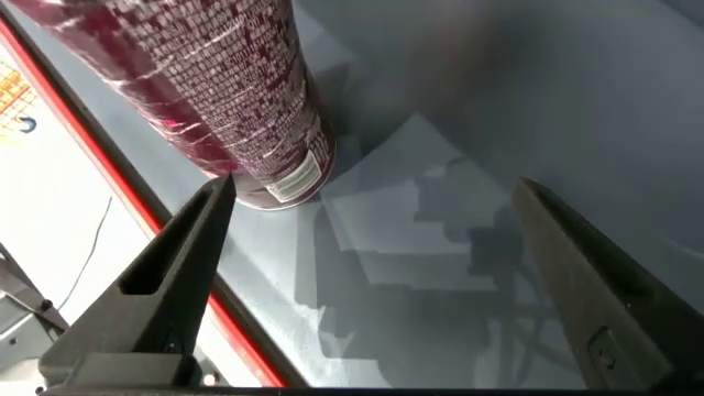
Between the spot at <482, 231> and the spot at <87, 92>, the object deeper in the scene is the spot at <87, 92>.
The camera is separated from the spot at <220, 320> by eighteen centimetres.
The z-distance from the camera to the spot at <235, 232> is twenty centimetres.
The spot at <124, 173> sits twenty-one centimetres from the camera.
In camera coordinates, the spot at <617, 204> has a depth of nineteen centimetres.
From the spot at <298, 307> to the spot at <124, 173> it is thirteen centimetres.
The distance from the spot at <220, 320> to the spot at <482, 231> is fifteen centimetres.
